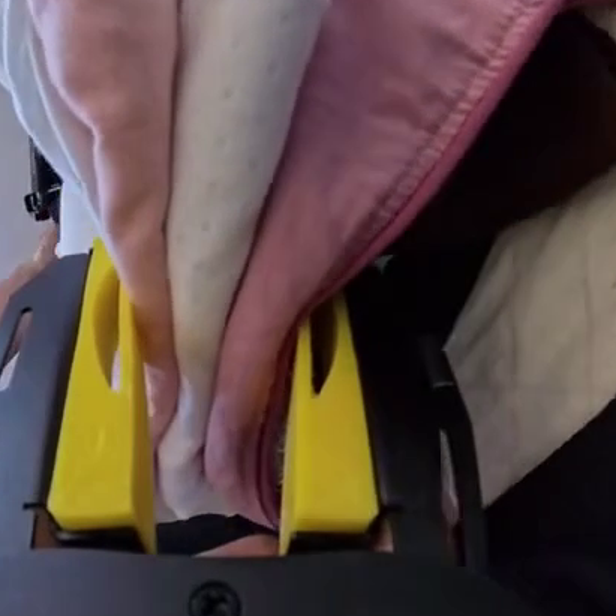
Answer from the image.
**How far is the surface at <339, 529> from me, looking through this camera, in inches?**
Around 2.5 inches.

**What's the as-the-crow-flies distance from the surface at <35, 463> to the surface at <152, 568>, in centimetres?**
Around 3.0 centimetres.

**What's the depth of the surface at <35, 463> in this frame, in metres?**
Around 0.059 metres.

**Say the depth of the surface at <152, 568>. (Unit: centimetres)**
Around 4.6 centimetres.

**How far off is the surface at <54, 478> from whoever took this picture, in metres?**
Around 0.059 metres.

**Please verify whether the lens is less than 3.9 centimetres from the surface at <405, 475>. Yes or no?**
No.

